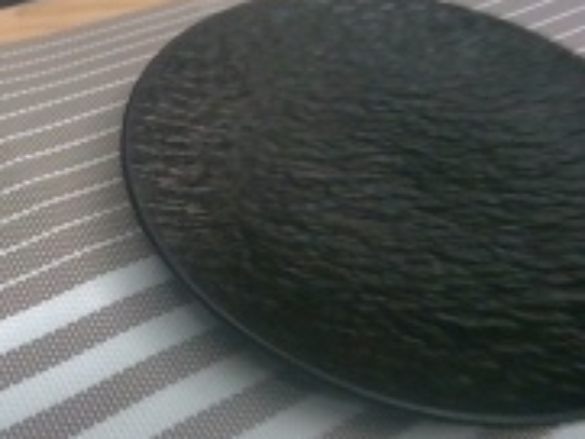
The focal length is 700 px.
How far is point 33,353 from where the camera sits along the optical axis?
0.20m

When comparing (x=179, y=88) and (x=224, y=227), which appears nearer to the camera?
(x=224, y=227)

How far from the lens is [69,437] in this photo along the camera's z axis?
0.616 feet

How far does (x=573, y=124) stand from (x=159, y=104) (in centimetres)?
16.4

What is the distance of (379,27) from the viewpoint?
0.32m

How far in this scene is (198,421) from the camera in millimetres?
198

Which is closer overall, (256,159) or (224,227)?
(224,227)

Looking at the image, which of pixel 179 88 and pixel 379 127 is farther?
pixel 379 127

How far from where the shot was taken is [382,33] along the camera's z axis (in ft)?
1.03

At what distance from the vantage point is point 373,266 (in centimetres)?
23.6

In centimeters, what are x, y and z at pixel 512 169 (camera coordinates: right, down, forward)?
(8.2, -1.9, 28.1)

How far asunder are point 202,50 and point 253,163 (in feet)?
0.19

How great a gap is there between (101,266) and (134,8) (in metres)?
0.18

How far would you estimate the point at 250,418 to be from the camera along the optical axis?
202 millimetres

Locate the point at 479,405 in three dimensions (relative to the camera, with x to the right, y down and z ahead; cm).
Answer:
(4.8, 4.9, 19.4)

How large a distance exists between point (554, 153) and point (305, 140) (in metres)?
0.10

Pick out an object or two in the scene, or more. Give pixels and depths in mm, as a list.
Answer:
- plate [405,185]: 266 mm

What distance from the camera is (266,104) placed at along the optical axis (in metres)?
0.28
